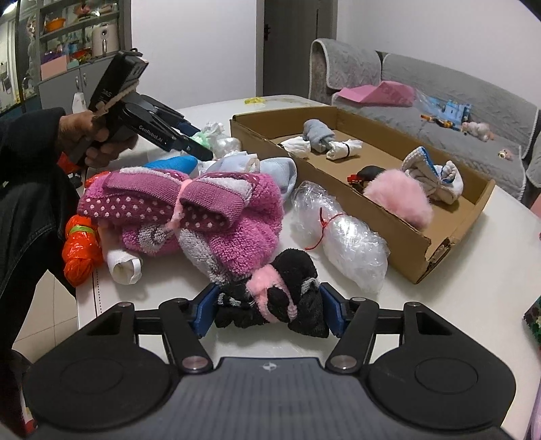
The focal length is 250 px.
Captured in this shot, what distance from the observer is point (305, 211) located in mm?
196

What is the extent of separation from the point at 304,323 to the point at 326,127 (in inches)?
12.01

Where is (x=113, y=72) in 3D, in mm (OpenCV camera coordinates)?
(-189, -192, 215)

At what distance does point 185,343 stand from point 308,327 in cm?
6.9

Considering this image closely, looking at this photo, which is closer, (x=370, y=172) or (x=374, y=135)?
(x=370, y=172)

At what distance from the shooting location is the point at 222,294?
0.124 m

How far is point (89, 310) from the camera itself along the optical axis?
0.496 feet

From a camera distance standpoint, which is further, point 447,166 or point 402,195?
point 447,166

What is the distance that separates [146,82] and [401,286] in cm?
164.2

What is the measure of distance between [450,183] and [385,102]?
1160mm

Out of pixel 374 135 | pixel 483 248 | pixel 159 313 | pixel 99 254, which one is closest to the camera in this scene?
pixel 159 313

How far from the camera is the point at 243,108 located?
1.960ft

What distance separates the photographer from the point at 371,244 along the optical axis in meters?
0.162

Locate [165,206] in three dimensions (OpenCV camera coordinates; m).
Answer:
(-0.069, -0.017, 0.157)

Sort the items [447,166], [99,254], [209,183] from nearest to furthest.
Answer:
[209,183], [99,254], [447,166]

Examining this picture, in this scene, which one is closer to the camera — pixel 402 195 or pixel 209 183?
pixel 209 183

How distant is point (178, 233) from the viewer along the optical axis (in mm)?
156

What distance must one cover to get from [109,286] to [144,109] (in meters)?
0.245

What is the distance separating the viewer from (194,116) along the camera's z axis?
1.823 feet

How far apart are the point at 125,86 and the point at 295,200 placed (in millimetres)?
260

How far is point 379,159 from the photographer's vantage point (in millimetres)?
351

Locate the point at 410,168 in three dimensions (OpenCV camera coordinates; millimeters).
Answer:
(166, -76, 259)

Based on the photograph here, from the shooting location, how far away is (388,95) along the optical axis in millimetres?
1077
